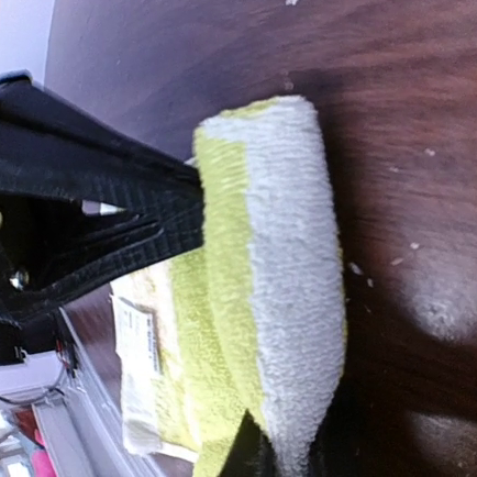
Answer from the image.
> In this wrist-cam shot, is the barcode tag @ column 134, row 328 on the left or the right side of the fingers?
For the barcode tag @ column 134, row 328, it's left.
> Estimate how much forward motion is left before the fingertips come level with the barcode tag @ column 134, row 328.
Around 3.9 centimeters to go.
